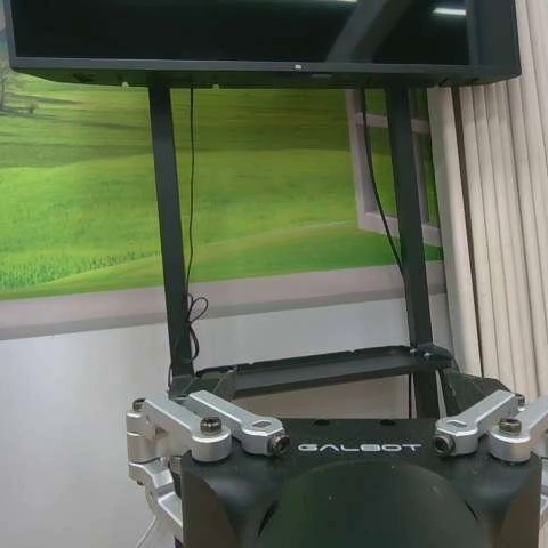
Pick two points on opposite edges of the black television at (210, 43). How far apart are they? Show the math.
True size: about 96.2 cm
Edges: (9, 43), (517, 43)
Size in the image = 517 - 9 = 508 px
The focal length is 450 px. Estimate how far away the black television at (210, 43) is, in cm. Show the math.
Depth = focal length * true size / size in the image = 450 * 96.2 / 508 = 85.2 cm
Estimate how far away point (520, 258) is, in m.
1.025
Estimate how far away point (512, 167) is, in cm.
103.3
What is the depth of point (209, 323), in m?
1.040
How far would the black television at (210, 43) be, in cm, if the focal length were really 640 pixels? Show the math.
Depth = focal length * true size / size in the image = 640 * 96.2 / 508 = 121.2 cm
